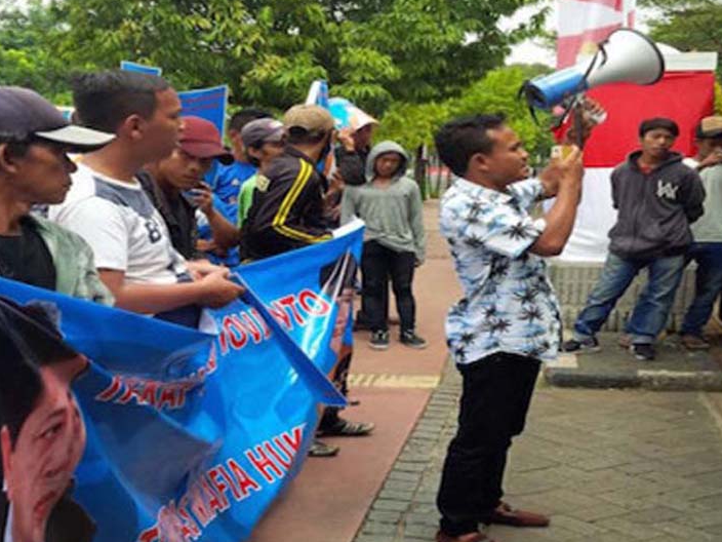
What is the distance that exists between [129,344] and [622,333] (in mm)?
5119

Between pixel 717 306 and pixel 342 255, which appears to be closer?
pixel 342 255

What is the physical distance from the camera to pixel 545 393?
5489 millimetres

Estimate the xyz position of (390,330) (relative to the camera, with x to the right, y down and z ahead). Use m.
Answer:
(0.26, 0.52, 7.59)

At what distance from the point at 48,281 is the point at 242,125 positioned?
15.0ft

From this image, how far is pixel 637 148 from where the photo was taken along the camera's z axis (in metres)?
6.79

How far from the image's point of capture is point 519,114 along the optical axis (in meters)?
29.7

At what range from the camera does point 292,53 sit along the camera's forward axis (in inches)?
494

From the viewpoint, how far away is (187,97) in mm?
5885

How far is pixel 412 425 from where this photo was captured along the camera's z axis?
16.2 feet

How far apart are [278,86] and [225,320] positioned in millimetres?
9143

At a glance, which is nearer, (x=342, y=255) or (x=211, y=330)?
(x=211, y=330)

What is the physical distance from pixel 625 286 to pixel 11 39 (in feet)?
144

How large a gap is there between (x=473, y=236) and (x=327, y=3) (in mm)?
11268

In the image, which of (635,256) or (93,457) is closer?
(93,457)

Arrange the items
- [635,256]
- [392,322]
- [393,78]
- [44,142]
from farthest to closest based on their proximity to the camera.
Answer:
[393,78], [392,322], [635,256], [44,142]

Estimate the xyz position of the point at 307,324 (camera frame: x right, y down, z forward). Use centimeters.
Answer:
(-25, 25, 397)

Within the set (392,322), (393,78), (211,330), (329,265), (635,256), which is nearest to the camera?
(211,330)

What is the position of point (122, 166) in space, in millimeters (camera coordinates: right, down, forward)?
(-761, -332, 2688)

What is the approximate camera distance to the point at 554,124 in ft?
16.9

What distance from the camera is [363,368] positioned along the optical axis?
6.33m

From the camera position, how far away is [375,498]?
389 cm

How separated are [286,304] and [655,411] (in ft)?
8.28
